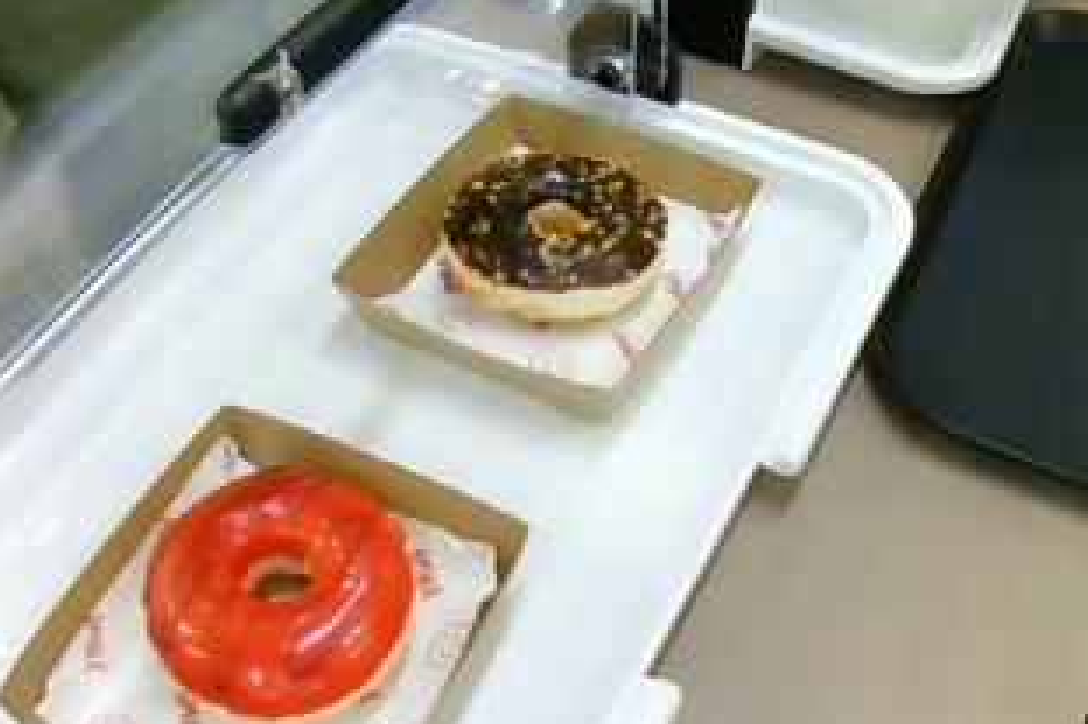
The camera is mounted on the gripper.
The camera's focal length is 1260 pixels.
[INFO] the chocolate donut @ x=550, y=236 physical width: 9.3 cm
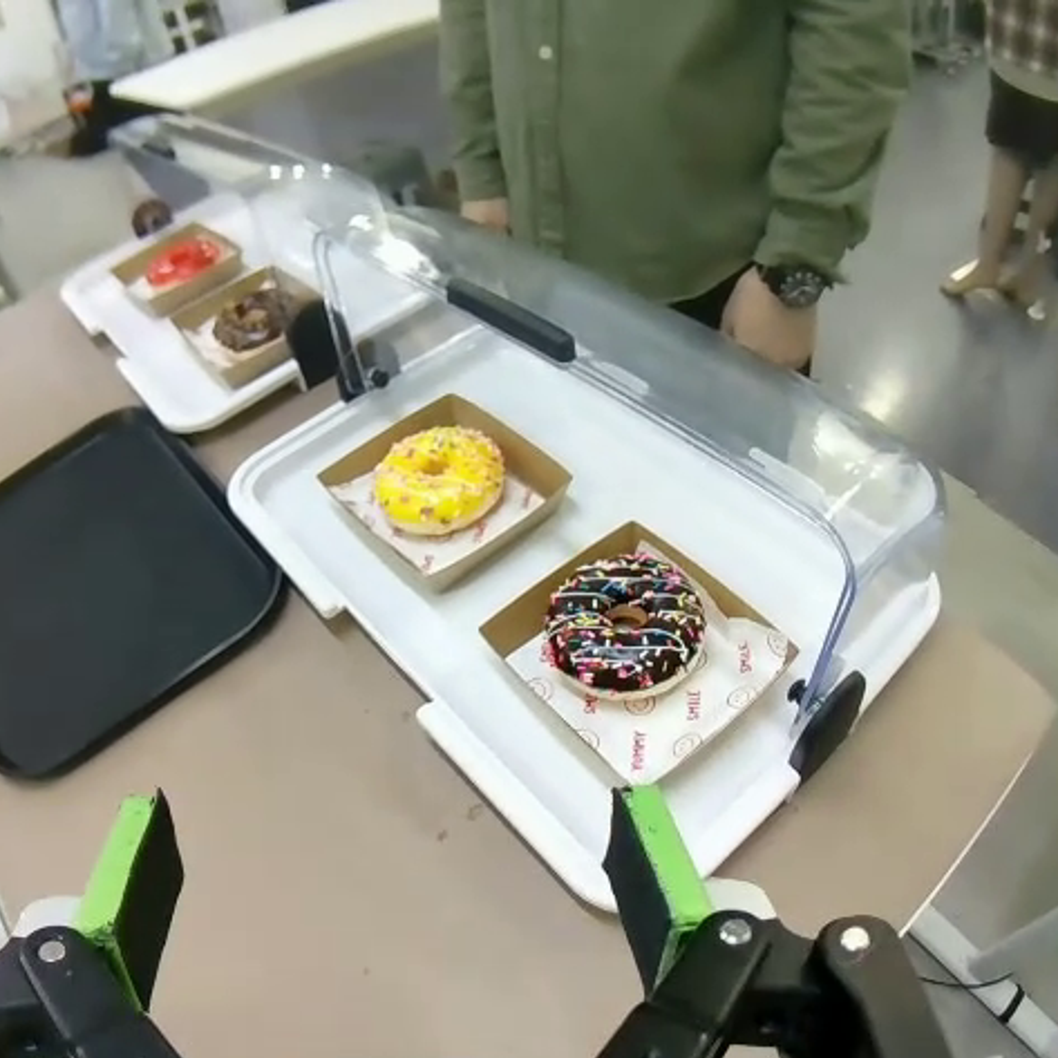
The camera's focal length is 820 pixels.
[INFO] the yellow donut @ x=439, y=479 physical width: 8.8 cm
